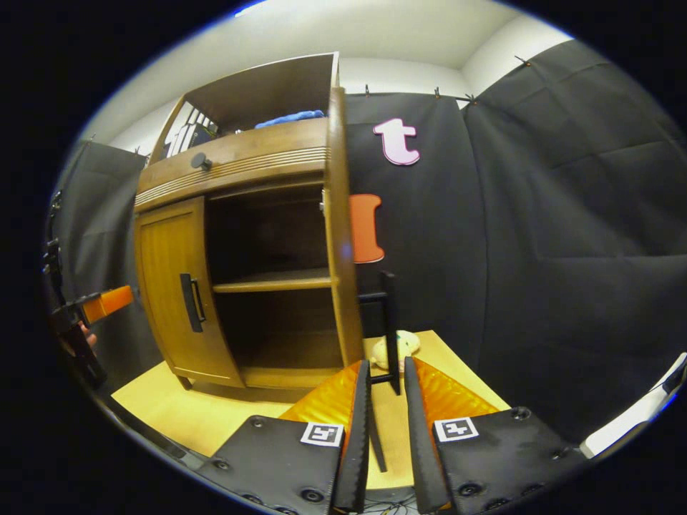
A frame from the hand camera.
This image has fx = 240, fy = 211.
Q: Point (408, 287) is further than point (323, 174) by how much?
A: around 58.0 centimeters
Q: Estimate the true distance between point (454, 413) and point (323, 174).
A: around 45.9 centimeters
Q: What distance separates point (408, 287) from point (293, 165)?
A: around 81.0 centimeters
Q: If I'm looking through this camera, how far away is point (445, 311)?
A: around 97.9 centimeters
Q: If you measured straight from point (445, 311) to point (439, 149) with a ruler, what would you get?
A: around 93.0 centimeters
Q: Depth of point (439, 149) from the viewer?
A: around 97.0 centimeters
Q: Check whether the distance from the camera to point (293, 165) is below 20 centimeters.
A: no
